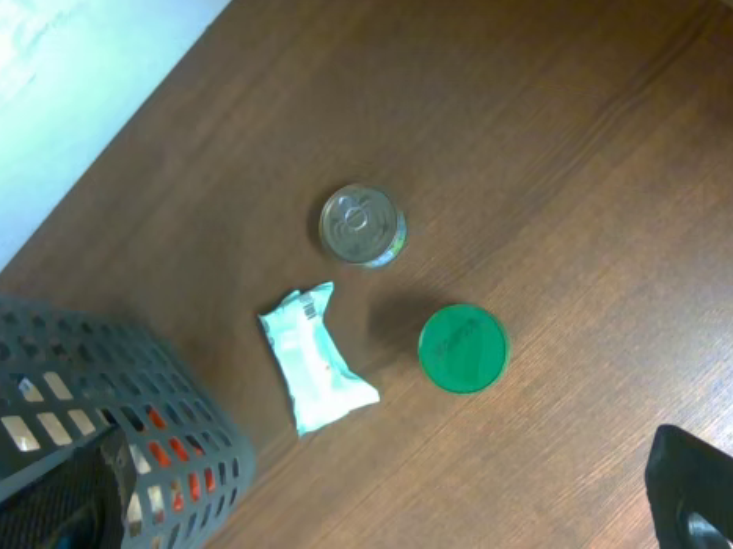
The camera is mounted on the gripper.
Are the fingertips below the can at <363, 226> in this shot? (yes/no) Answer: Yes.
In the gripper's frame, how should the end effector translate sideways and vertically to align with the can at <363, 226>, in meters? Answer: Left: 0.029 metres and down: 0.089 metres.
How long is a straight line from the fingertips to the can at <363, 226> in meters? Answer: 0.375 metres.
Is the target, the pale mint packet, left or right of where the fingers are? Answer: Left.
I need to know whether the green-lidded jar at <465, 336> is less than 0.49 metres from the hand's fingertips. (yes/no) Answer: Yes.
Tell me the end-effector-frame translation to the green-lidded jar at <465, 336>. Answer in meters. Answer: Right: 0.052 metres, down: 0.131 metres and forward: 0.247 metres.
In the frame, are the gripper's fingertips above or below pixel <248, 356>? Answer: Below.
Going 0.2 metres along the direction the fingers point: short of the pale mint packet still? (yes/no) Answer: Yes.
